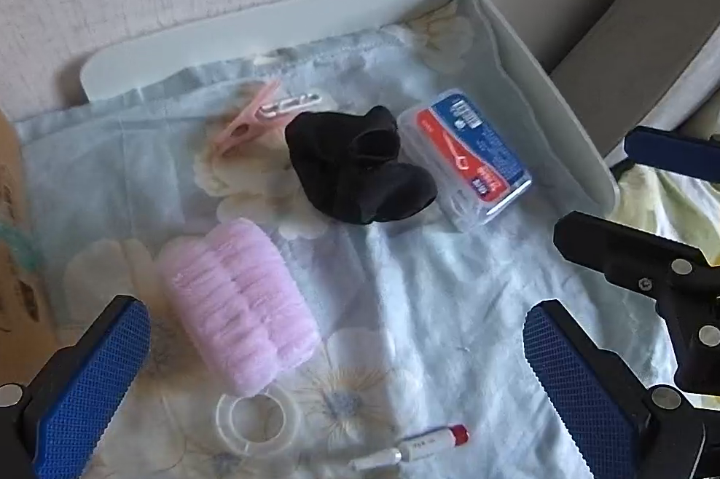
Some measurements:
With the gripper fingers opening to 3 cm, is the black scrunchie too wide to fit between them?
Yes
When the cloth at (133,158) is moved to the black scrunchie, does it go right or left in the photo?
Right
